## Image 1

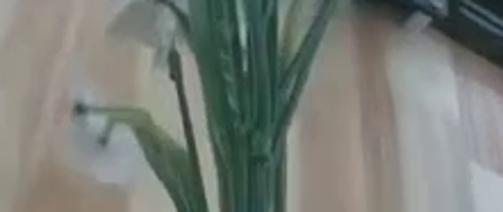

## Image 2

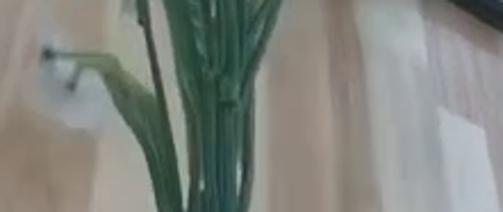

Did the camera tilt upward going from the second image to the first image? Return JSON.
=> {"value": "yes"}
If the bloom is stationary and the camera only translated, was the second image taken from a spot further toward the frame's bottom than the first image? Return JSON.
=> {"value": "yes"}
